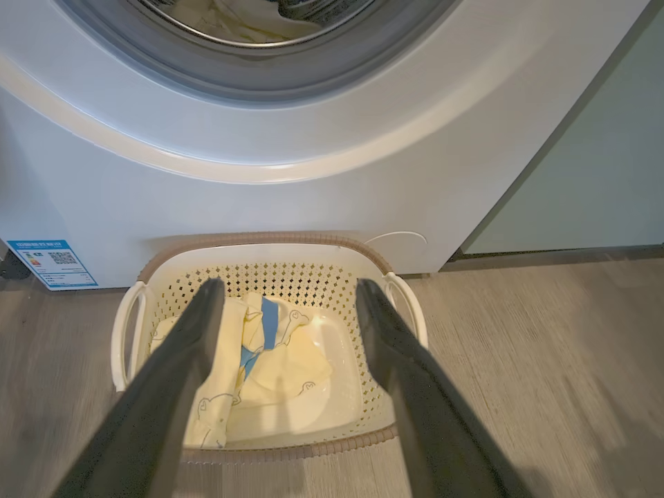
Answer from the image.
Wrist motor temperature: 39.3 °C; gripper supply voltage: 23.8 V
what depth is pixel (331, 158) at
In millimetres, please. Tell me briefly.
345mm.

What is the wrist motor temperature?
39.3 °C

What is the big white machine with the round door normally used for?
It is normally used for washing clothes.

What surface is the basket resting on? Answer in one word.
Floor

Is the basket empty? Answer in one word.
No

